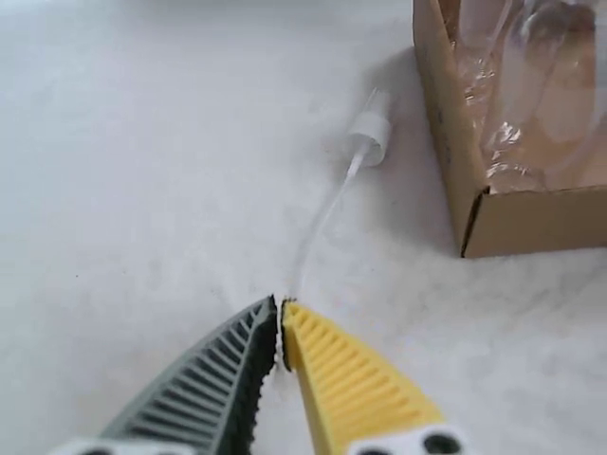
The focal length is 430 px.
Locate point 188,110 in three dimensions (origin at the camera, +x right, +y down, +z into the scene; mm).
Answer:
(-75, -76, 274)

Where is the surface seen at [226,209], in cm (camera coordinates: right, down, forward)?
(-4.2, -1.0, 22.8)

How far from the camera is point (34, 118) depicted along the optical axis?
30.1 cm

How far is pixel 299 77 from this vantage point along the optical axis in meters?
0.270

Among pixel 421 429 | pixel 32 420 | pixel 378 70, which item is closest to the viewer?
pixel 421 429

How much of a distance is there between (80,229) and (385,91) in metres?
0.191

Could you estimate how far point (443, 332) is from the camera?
176mm

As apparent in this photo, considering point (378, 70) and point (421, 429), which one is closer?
point (421, 429)

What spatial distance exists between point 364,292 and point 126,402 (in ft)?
0.373

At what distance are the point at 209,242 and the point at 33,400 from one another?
0.106m

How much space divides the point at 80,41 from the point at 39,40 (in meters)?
0.044

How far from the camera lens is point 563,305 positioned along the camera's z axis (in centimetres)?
17.2

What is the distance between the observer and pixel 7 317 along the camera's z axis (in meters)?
0.221

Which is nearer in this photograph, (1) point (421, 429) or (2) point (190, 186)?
(1) point (421, 429)

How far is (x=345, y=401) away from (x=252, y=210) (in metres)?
0.144

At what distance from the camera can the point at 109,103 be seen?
0.960 feet

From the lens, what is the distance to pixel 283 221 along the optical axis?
0.218 m

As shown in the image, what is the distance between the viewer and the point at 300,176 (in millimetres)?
230

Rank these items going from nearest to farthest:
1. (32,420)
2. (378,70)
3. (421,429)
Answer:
(421,429) < (32,420) < (378,70)

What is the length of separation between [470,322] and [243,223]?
0.118m

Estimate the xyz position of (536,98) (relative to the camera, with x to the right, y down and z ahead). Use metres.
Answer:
(0.116, -0.066, 0.216)

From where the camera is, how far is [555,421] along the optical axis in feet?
0.500

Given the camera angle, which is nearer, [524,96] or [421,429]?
[421,429]
